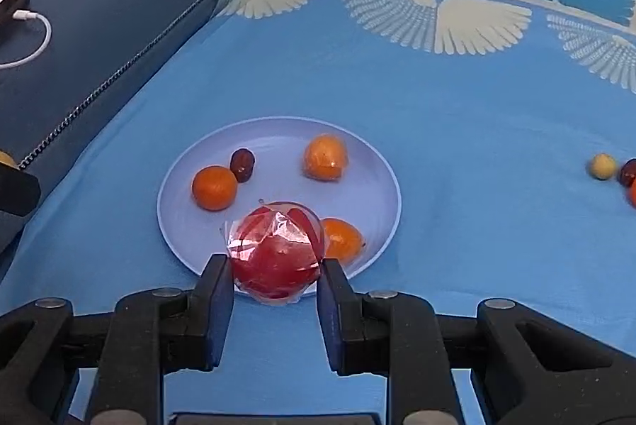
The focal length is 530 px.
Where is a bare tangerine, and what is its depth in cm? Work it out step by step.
Location: (325, 155)
Opposite edges: (325, 134), (325, 180)
Size in the image = 180 - 134 = 46 px
Actual size: about 4.1 cm
Distance = focal length * actual size / size in the image = 530 * 4.1 / 46 = 47.2 cm
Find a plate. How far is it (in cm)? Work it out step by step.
Location: (369, 200)
Opposite edges: (159, 193), (400, 198)
Size in the image = sqrt((400 - 159)^2 + (198 - 193)^2) = 241 px
Actual size: about 20.3 cm
Distance = focal length * actual size / size in the image = 530 * 20.3 / 241 = 44.6 cm
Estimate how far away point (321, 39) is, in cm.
66.6
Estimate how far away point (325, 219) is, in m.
0.409
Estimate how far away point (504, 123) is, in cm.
52.6
